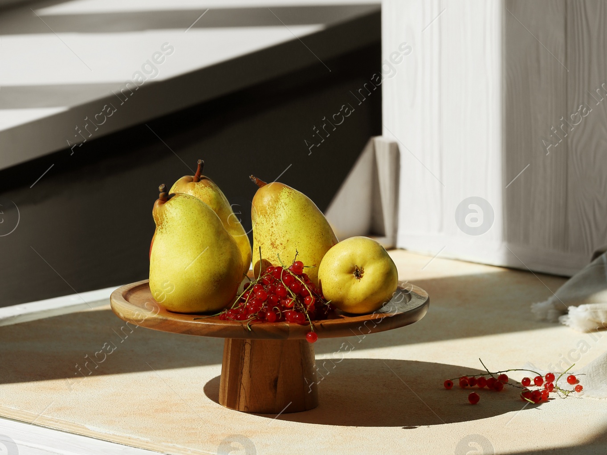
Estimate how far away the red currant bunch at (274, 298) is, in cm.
276.5
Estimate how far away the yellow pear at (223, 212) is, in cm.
283.2
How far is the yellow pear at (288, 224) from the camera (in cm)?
281.9
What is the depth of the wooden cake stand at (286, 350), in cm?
284.5
